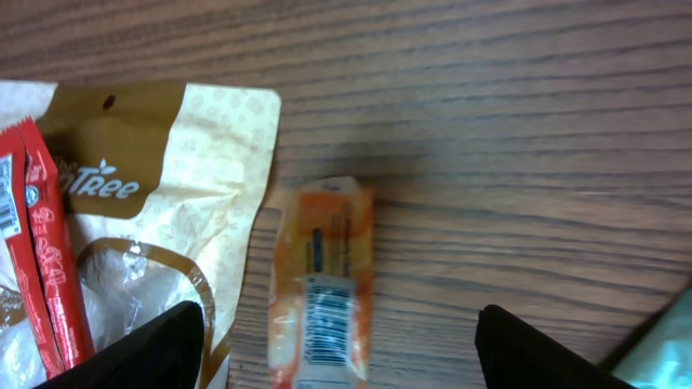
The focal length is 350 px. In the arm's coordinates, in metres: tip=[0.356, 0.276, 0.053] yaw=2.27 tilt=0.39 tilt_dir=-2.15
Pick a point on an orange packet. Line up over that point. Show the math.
Orange packet: at (320, 293)
Going straight down, the gripper lands at: (345, 310)
Offset right in the image ≈ -0.008 m
Offset up in the image ≈ 0.005 m
Image right, in the arm's axes = (cos(yaw), sin(yaw)) = (cos(2.27), sin(2.27)) = (-0.644, 0.765)
Image up, in the arm's axes = (-sin(yaw), cos(yaw)) = (-0.765, -0.644)
Move = offset right × image right + offset up × image up = -0.008 × (-0.644, 0.765) + 0.005 × (-0.765, -0.644) = (0.001, -0.009) m
Goal = tip + move = (0.356, 0.276) + (0.001, -0.009) = (0.357, 0.267) m
Length of the move = √(0.001² + (-0.009)²) = 0.009 m
Lined up before the move (within 0.02 m)? 0.009 < 0.02, so yes
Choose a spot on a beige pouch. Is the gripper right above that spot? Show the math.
Beige pouch: at (162, 146)
Going straight down, the gripper lands at: (345, 310)
Offset right in the image ≈ -0.082 m
Offset up in the image ≈ 0.052 m
Image right, in the arm's axes = (cos(yaw), sin(yaw)) = (cos(2.27), sin(2.27)) = (-0.644, 0.765)
Image up, in the arm's axes = (-sin(yaw), cos(yaw)) = (-0.765, -0.644)
Move = offset right × image right + offset up × image up = -0.082 × (-0.644, 0.765) + 0.052 × (-0.765, -0.644) = (0.013, -0.096) m
Goal = tip + move = (0.356, 0.276) + (0.013, -0.096) = (0.369, 0.180) m
Length of the move = √(0.013² + (-0.096)²) = 0.097 m
Lined up (within 0.02 m)? 0.097 ≥ 0.02, so no
